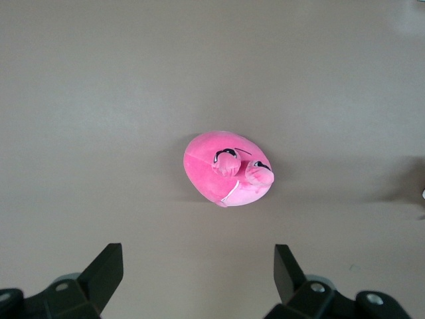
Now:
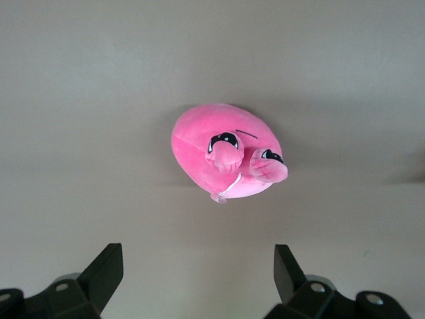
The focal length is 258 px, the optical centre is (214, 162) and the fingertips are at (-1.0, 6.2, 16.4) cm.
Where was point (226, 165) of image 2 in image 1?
[227, 169]
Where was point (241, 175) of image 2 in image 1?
[239, 183]
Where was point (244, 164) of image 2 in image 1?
[241, 172]
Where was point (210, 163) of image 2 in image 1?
[215, 170]
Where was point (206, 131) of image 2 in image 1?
[212, 149]
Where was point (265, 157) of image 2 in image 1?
[256, 165]
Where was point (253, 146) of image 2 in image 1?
[248, 160]
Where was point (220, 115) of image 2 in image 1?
[222, 138]
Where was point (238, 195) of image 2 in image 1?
[237, 202]
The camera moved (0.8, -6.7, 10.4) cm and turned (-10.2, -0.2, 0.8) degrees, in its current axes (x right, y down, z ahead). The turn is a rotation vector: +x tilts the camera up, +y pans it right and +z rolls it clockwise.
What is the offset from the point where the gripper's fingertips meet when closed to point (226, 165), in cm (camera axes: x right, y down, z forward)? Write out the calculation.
Match in image 1: (227, 169)
Lens distortion: small
Without the rotation = (227, 169) rotated by (10.2, 0.2, -0.8) degrees = (228, 123)
Disparity in y = 123 - 165 = -42 px
Pixels from centre = 123 - 162 = -39 px
Depth = (focal length * move down - pixels from centre * move ahead) / disparity = (258 * (-6.7) - (-39) * 10.4) / (-42) = (-1728.6 - (-405.6)) / (-42) = -1323 / (-42) = 31.5 cm
Right of the camera = (x - centre x) * depth / focal length = (226 - 214) * 31.5 / 258 = 1.5 cm
Down from the camera = (y - centre y) * depth / focal length = (165 - 162) * 31.5 / 258 = 0.4 cm
Offset = (right, down, depth) - fingertips = (1.5, 0.4, 31.5) - (-1.0, 6.2, 16.4) = (2.5, -5.8, 15.1) cm
Between the fingers? no
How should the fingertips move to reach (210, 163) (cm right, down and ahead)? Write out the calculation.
Match in image 1: (215, 170)
Lens distortion: small
Without the rotation = (215, 170) rotated by (10.2, 0.2, -0.8) degrees = (216, 124)
Disparity in y = 124 - 163 = -39 px
Pixels from centre = 124 - 162 = -38 px
Depth = (focal length * move down - pixels from centre * move ahead) / disparity = (258 * (-6.7) - (-38) * 10.4) / (-39) = (-1728.6 - (-395.2)) / (-39) = -1333.4 / (-39) = 34.2 cm
Right of the camera = (x - centre x) * depth / focal length = (210 - 214) * 34.2 / 258 = -0.5 cm
Down from the camera = (y - centre y) * depth / focal length = (163 - 162) * 34.2 / 258 = 0.1 cm
Offset = (right, down, depth) - fingertips = (-0.5, 0.1, 34.2) - (-1.0, 6.2, 16.4) = (0.5, -6.1, 17.8) cm
Between the fingers? no
